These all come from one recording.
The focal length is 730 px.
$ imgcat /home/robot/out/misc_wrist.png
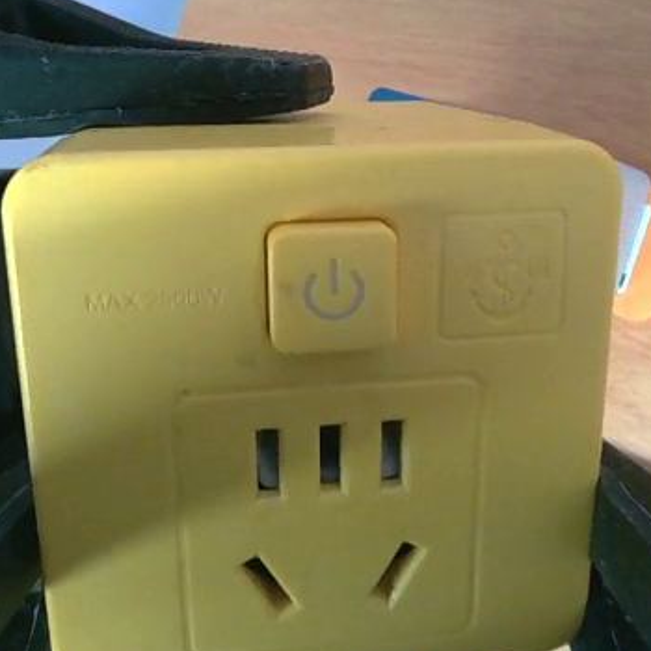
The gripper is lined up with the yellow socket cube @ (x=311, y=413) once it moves 0.1 centimeters left and 2.4 centimeters up.
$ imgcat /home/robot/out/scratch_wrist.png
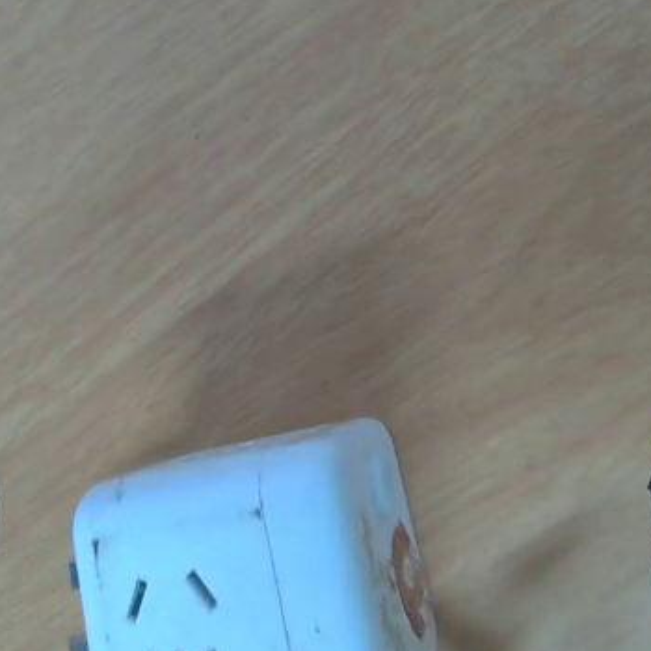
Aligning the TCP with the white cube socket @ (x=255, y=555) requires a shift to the left.
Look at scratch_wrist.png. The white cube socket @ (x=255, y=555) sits 13.0 centimeters from the camera.
